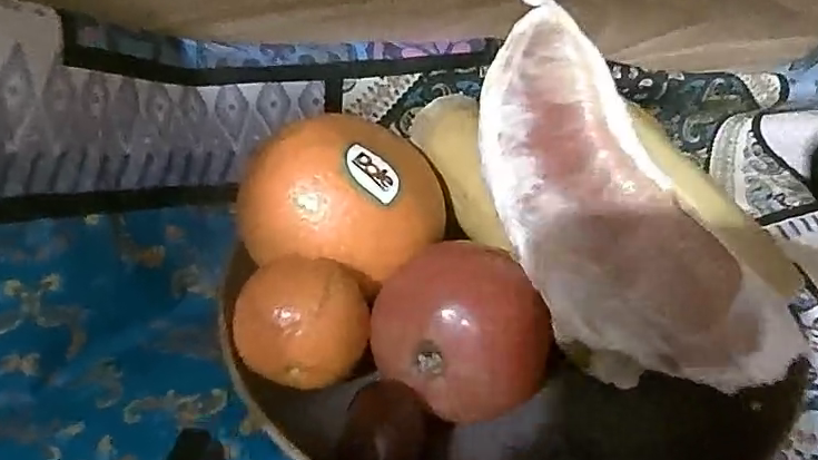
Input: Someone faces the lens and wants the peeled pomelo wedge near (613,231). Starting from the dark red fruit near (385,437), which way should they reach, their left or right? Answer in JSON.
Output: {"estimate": "left"}
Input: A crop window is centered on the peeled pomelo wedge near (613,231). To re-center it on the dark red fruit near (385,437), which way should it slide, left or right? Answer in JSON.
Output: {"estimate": "left"}
